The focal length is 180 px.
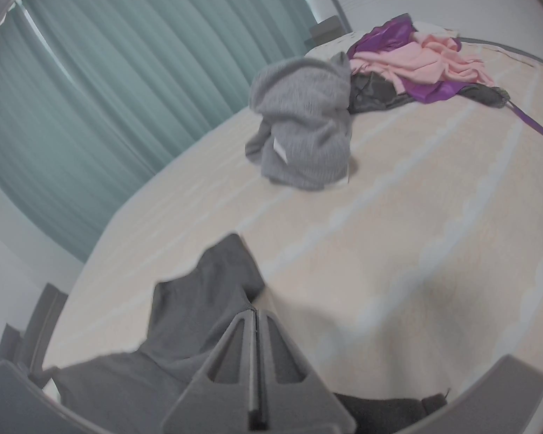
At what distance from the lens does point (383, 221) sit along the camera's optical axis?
0.436 ft

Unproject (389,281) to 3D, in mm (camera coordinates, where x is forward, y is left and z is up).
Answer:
(104, -77, -41)

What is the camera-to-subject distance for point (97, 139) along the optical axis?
960 millimetres

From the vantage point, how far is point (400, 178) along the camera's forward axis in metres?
0.15

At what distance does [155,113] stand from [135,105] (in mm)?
168

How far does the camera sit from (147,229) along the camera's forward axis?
0.38m

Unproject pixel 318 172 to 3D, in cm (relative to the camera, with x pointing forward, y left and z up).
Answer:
(17.2, -4.6, 4.2)

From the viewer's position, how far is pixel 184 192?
0.40 m

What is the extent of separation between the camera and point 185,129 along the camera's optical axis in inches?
46.39

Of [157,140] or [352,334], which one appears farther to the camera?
[157,140]

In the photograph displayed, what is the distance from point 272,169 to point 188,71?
131.2 cm

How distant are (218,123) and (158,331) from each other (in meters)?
1.39

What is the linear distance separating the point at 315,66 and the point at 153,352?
39.5cm

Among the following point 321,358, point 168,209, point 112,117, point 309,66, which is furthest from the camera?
point 112,117

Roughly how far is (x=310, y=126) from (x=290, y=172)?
0.05 m

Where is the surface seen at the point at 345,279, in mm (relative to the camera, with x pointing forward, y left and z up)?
(119, -52, -43)

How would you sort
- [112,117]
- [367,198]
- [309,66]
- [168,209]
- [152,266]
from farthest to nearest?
[112,117], [168,209], [152,266], [309,66], [367,198]

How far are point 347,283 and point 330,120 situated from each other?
0.15m

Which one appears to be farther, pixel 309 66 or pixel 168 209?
pixel 168 209

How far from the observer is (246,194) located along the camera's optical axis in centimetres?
25.5

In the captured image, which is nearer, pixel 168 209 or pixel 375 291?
pixel 375 291

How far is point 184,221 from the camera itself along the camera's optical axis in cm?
29.9

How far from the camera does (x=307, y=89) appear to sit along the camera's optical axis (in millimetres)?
186
